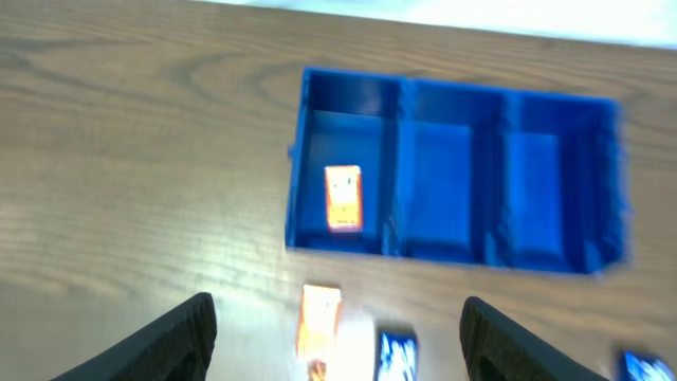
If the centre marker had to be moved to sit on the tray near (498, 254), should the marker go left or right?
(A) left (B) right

B

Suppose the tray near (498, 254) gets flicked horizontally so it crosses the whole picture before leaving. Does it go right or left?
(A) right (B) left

B

